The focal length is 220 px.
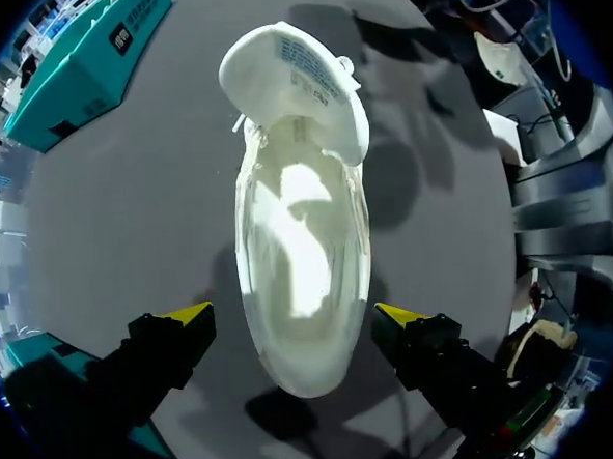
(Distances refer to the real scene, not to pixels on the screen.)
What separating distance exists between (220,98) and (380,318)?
0.896 ft

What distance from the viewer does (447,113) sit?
0.24m

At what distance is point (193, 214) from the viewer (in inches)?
8.09

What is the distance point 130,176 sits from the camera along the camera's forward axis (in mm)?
202

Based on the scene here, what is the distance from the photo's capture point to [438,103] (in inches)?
9.42

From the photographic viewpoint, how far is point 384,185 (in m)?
0.22

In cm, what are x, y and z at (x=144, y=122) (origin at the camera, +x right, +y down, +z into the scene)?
(-21.5, -14.2, 20.7)

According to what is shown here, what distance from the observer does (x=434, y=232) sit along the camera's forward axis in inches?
8.77

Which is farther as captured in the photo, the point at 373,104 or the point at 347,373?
the point at 373,104

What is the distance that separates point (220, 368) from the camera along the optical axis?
0.20 meters

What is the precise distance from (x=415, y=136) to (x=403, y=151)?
0.03 meters

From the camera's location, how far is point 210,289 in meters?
0.20

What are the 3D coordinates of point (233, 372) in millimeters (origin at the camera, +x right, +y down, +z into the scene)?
(-80, 159, 196)

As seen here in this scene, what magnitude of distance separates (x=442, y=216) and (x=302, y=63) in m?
0.23

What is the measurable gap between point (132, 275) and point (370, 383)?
0.31 meters

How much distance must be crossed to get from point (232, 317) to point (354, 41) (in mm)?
408

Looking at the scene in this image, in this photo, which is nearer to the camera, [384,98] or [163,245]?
[163,245]

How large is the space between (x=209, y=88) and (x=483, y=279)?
44.5 centimetres

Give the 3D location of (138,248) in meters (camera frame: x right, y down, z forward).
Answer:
(-0.193, 0.022, 0.198)

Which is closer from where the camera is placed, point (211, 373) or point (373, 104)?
point (211, 373)

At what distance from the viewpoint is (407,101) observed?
0.769 feet
